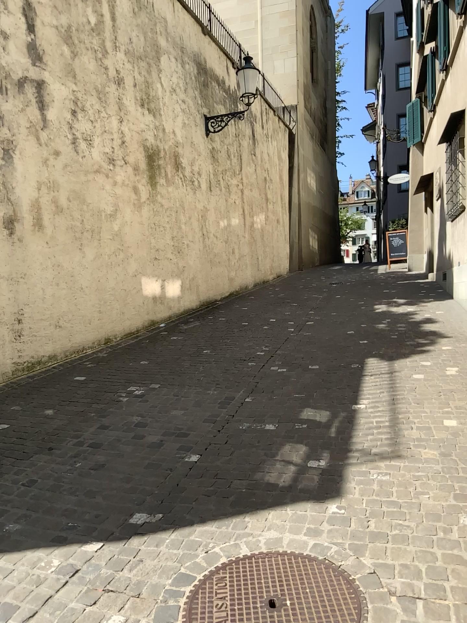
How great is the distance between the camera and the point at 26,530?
2719 millimetres

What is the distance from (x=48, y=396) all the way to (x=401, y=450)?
3304 mm

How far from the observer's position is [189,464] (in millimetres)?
3439

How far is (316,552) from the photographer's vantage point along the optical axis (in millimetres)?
2389

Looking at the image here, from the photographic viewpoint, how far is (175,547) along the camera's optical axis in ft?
8.23

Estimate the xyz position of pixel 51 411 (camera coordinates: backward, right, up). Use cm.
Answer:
(-454, -160, -89)

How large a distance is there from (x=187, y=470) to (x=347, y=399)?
1.69m

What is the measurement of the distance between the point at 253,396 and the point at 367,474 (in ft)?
5.96

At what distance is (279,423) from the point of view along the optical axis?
4047 mm

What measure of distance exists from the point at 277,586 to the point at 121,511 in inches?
42.0

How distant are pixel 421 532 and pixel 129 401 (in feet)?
9.81

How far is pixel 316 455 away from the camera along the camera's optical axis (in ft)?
11.2

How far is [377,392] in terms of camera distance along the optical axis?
14.8 ft

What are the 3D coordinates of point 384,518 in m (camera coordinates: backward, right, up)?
(-2.60, 0.75, -1.04)

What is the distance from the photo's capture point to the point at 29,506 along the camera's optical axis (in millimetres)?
2955

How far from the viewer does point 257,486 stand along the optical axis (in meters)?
3.06

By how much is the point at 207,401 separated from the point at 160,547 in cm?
222

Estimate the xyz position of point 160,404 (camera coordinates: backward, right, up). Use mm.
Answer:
(-4699, -669, -853)
